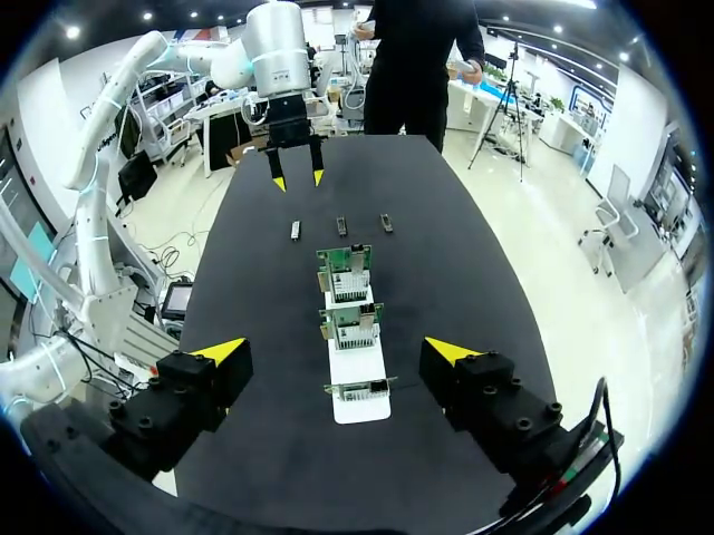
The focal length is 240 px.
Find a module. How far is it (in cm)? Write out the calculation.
Position in the image: (343, 275)
Edges: (318, 275), (369, 272)
Apparent size = √((369 − 318)² + (275 − 272)²) = 51 px
True size ≈ 6.7 cm
Depth = focal length × true size / apparent size = 240 × 6.7 / 51 = 31.5 cm
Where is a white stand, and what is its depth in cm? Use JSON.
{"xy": [358, 365], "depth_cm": 32.7}
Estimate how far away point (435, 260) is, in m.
0.434
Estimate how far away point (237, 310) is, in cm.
39.2
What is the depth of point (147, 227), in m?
1.732
